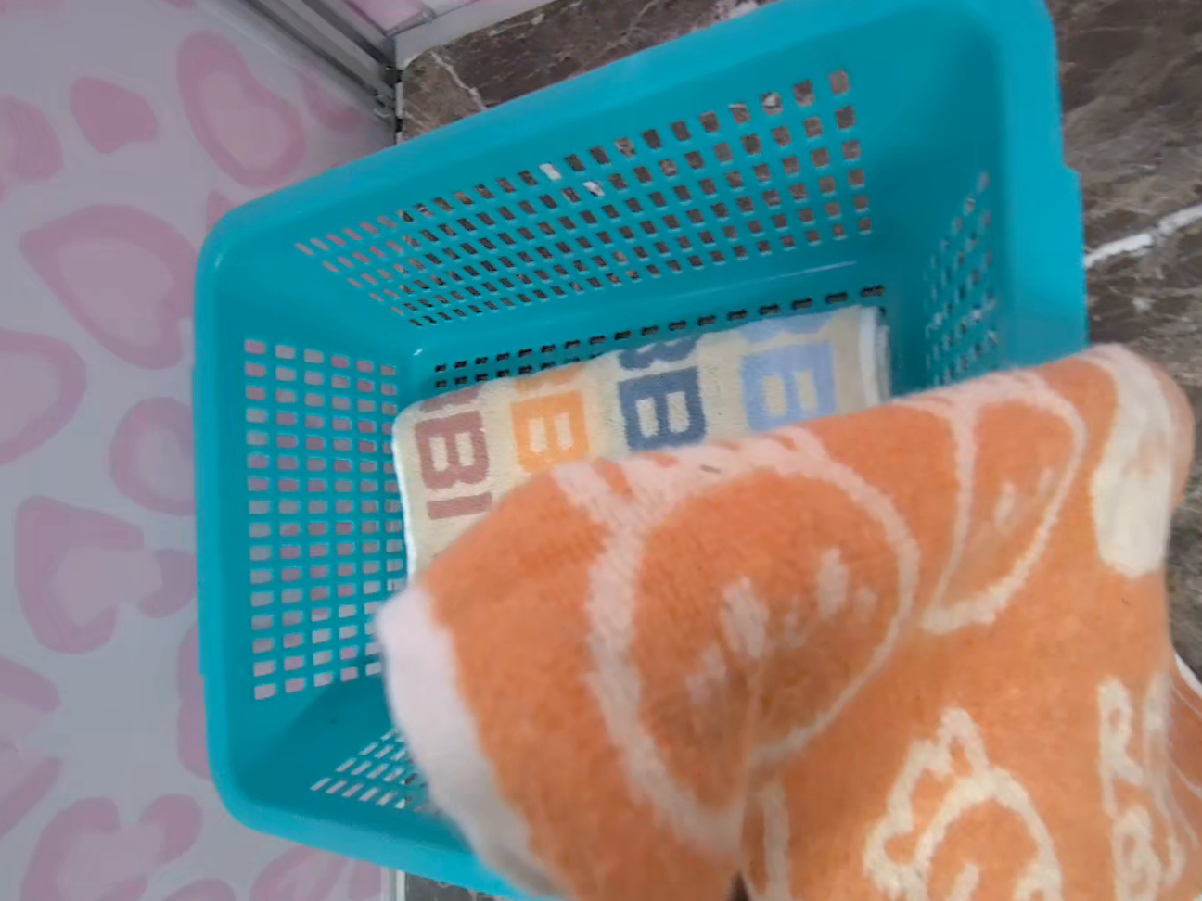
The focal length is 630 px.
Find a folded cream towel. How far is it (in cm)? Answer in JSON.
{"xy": [650, 396], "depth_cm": 28.0}
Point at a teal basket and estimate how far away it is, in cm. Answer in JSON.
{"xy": [574, 204], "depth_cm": 25.1}
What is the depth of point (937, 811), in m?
0.111
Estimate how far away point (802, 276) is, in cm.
28.1
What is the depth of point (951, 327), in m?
0.216
